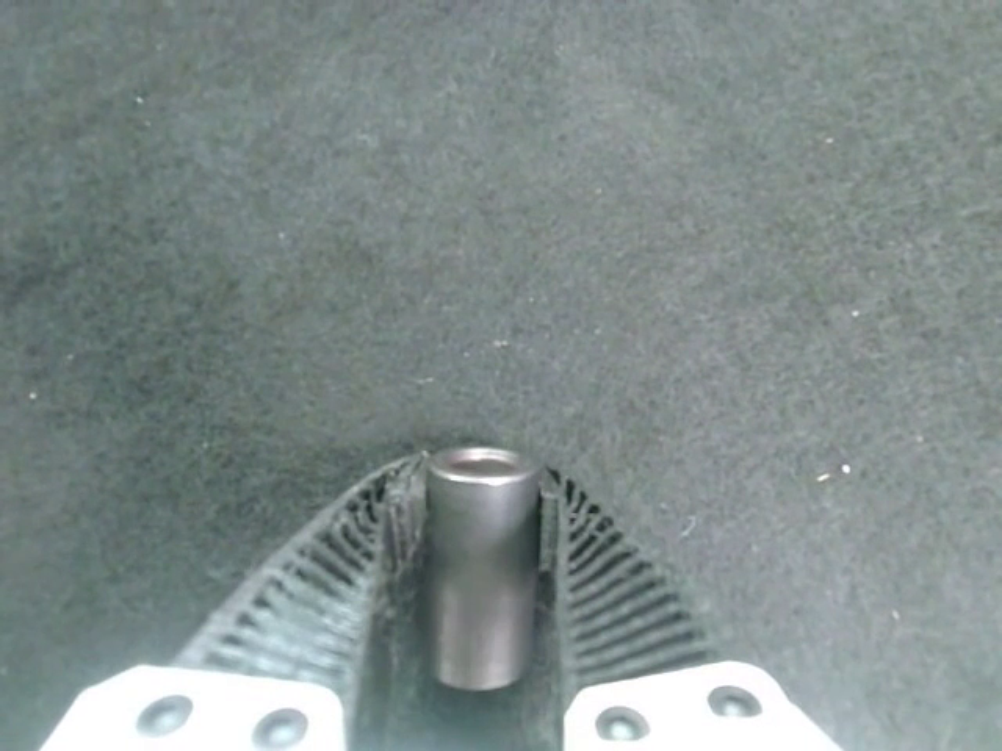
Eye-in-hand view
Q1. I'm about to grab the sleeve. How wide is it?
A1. 0.7 inches

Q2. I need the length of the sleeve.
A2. 1.5 inches

